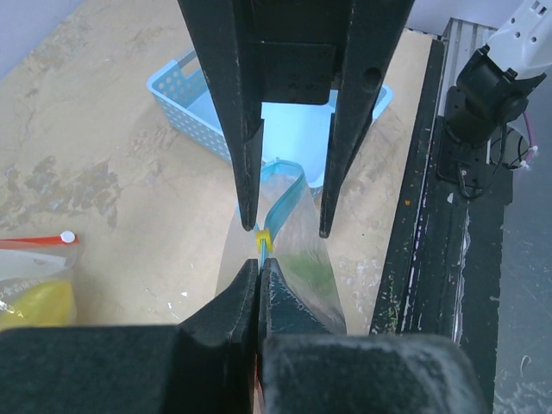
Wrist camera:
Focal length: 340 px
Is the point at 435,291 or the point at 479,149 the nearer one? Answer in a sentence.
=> The point at 435,291 is nearer.
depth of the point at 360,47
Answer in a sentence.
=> The point at 360,47 sits about 12.3 cm away.
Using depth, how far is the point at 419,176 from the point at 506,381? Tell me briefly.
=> Just about 28.4 cm.
